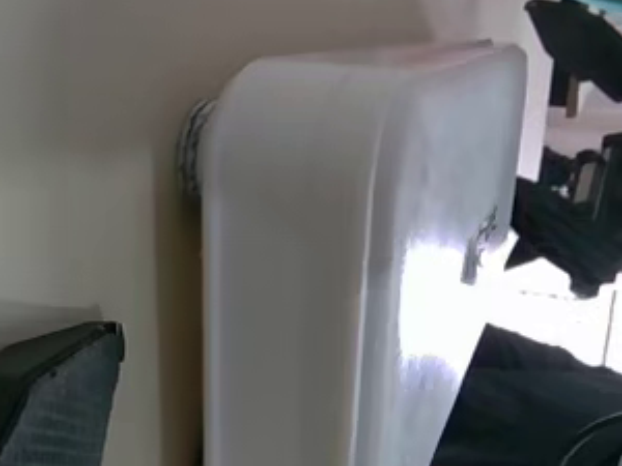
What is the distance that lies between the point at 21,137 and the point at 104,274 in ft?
0.068

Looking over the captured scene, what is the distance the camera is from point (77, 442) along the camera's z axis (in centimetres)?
8.1

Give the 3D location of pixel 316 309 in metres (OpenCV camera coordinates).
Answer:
(0.001, 0.009, 0.098)

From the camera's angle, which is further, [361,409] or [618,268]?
[618,268]

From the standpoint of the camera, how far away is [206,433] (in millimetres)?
118

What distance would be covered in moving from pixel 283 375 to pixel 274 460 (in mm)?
14

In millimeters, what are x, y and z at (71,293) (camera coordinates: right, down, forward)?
(-28, 7, 95)

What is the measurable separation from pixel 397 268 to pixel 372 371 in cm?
1.4

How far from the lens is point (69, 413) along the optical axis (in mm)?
78

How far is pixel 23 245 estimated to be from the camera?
88mm

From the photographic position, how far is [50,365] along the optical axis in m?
0.075

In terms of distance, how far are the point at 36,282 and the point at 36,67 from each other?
23mm

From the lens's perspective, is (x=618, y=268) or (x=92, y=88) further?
(x=618, y=268)

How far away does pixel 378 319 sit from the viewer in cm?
10.0

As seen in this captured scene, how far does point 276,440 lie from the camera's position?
0.352 ft

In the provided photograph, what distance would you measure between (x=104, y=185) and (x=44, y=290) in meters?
0.014

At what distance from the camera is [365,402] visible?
4.12 inches

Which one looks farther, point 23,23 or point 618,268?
point 618,268

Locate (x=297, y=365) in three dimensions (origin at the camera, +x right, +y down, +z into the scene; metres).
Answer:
(-0.002, 0.017, 0.102)

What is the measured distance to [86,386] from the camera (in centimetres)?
8.2
